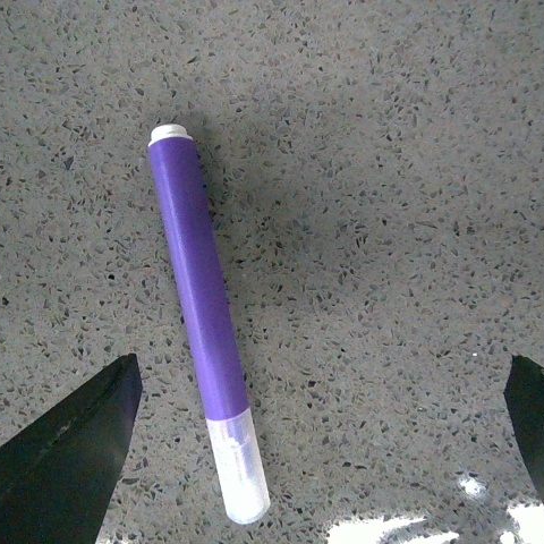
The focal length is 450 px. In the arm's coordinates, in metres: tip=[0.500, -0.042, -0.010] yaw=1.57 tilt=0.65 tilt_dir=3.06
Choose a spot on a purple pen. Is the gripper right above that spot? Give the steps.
Purple pen: at (172, 152)
Going straight down, the gripper lands at: (288, 360)
Error right in the image ≈ -0.041 m
Error up in the image ≈ 0.066 m
Image right, in the arm's axes = (cos(yaw), sin(yaw)) = (cos(1.57), sin(1.57)) = (0.001, 1.000)
Image up, in the arm's axes = (-sin(yaw), cos(yaw)) = (-1.000, 0.001)
Move = error right * image right + error up * image up = -0.041 * (0.001, 1.000) + 0.066 * (-1.000, 0.001) = (-0.066, -0.041) m
Goal = tip + move = (0.500, -0.042) + (-0.066, -0.041) = (0.434, -0.083) m
Length of the move = sqrt((-0.066)^2 + (-0.041)^2) = 0.078 m
Lined up (within 0.02 m)? 0.078 >= 0.02, so no
